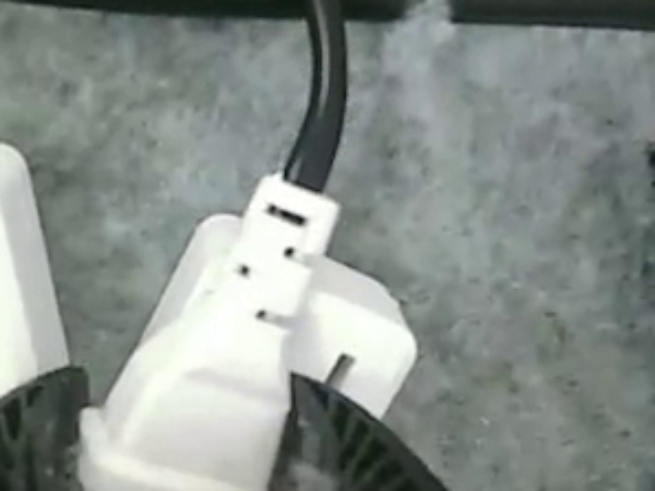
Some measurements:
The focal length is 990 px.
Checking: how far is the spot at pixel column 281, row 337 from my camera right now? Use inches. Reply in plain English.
Depth: 4 inches.
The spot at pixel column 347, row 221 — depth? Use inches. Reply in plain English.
Somewhere near 5 inches.
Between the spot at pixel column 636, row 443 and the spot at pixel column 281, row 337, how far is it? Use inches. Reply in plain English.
2 inches or so.
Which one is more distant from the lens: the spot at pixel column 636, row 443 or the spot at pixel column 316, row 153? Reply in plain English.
That's the spot at pixel column 636, row 443.
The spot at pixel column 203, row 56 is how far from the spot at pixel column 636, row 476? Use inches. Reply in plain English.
Close to 3 inches.
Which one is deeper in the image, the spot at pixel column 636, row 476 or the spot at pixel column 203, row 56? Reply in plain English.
It's the spot at pixel column 636, row 476.
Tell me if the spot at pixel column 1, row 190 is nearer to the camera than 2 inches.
No.
